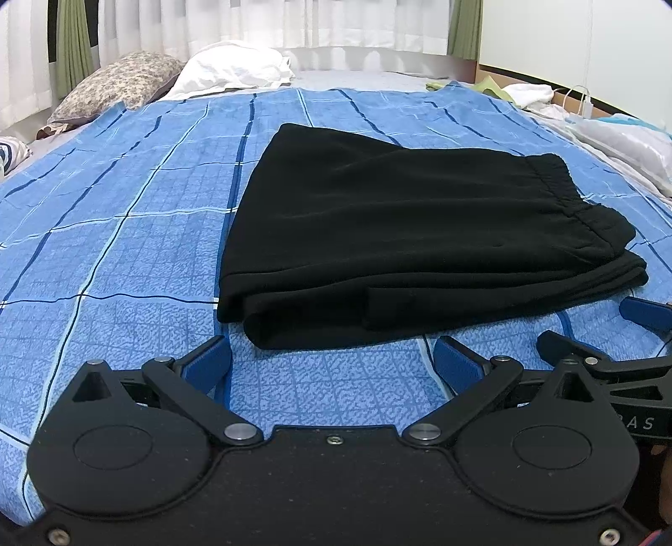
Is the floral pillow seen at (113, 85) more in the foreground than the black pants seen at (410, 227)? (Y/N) N
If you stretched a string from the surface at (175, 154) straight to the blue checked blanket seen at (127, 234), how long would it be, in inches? 7.8 in
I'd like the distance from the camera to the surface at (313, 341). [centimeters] 14.7 cm
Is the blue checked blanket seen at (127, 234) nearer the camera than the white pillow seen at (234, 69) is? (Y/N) Y
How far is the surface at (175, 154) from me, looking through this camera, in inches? 14.6 in
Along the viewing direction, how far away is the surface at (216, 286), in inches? 7.1 in
